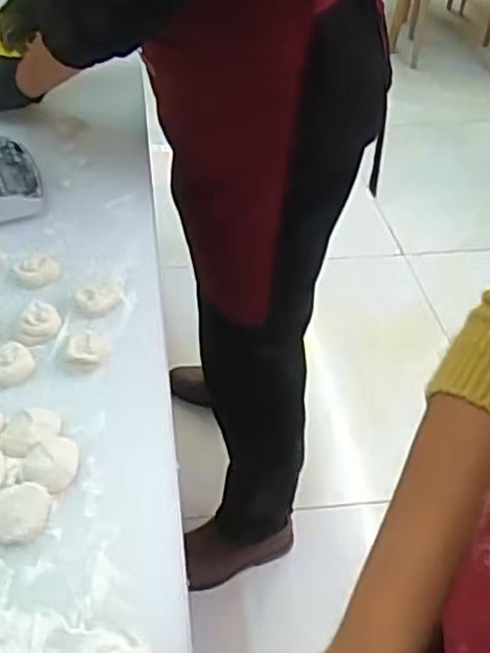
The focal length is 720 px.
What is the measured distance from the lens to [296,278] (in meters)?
1.06

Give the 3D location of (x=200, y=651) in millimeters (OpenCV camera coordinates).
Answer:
(-83, 578, 1347)

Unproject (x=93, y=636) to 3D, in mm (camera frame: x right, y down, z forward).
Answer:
(-98, 197, 476)

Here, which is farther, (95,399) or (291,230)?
(291,230)

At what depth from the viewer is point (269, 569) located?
1411 millimetres

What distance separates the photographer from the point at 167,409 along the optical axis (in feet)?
2.06

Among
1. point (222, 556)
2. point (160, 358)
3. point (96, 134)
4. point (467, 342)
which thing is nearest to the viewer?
point (467, 342)

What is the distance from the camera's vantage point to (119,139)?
3.149 feet

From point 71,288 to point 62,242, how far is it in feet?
0.24

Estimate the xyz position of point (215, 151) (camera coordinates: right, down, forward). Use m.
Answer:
(-0.040, -0.241, 0.977)

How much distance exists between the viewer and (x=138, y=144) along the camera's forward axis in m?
0.96

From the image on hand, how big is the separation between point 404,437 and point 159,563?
4.335ft

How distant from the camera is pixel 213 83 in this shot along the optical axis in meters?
0.87

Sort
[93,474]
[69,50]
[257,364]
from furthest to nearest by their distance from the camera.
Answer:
[257,364] > [69,50] > [93,474]

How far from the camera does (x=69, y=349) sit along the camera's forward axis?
0.63m

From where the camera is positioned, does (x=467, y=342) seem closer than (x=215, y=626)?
Yes

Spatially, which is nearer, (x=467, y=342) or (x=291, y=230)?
(x=467, y=342)

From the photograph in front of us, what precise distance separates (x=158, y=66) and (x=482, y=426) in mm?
647

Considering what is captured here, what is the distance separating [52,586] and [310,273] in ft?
2.13

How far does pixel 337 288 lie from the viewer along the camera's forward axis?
2009mm

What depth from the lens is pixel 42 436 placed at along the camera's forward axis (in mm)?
575

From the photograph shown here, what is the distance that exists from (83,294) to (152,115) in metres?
0.40

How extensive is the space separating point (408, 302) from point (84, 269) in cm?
148.1
